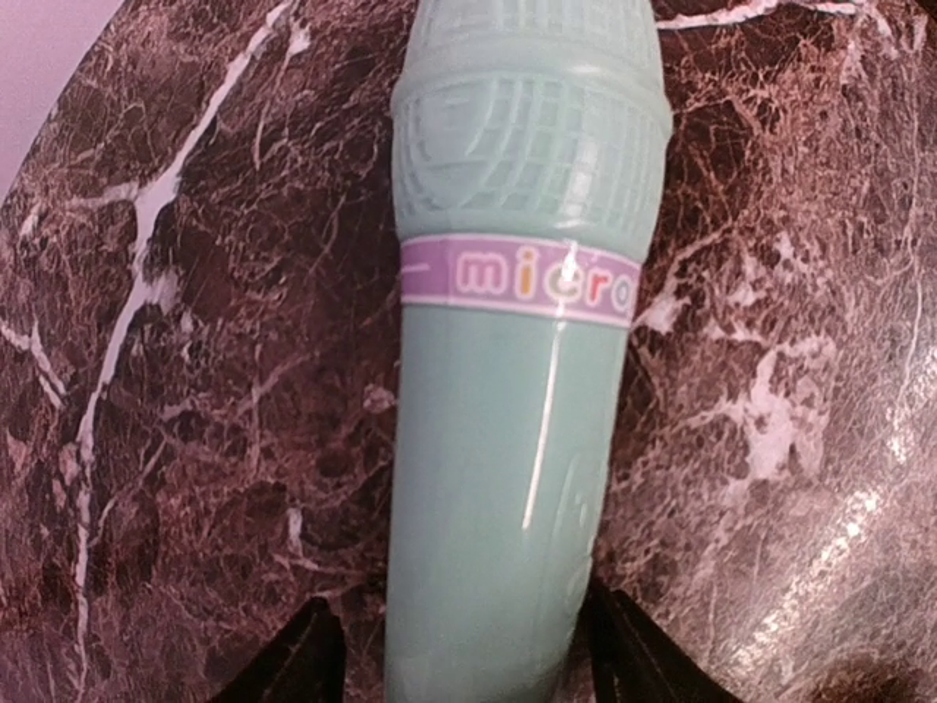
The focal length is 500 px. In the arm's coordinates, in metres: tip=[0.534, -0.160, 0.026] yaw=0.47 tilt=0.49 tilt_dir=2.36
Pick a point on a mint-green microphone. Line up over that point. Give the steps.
Mint-green microphone: at (483, 120)
Going straight down, the gripper lands at: (468, 620)
Gap right in the image ≈ 0.008 m
Gap up in the image ≈ 0.084 m
Image right, in the arm's axes = (cos(yaw), sin(yaw)) = (cos(0.47), sin(0.47)) = (0.892, 0.453)
Image up, in the arm's axes = (-sin(yaw), cos(yaw)) = (-0.453, 0.892)
Move = gap right · image right + gap up · image up = 0.008 · (0.892, 0.453) + 0.084 · (-0.453, 0.892) = (-0.031, 0.079) m
Goal = tip + move = (0.534, -0.160) + (-0.031, 0.079) = (0.503, -0.081) m
Distance to move = √((-0.031)² + 0.079²) = 0.085 m
Lined up before moving (within 0.02 m)? 0.085 ≥ 0.02, so no
